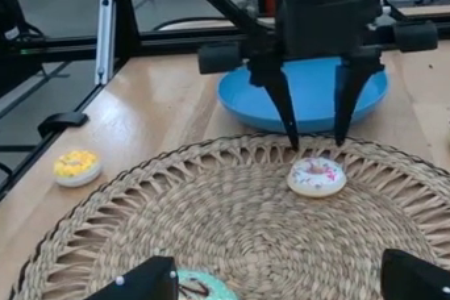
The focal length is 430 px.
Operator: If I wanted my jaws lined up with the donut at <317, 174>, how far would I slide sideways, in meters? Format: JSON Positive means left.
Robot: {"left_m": -0.051}
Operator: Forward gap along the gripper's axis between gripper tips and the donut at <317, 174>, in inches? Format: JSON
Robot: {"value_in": 9.7}
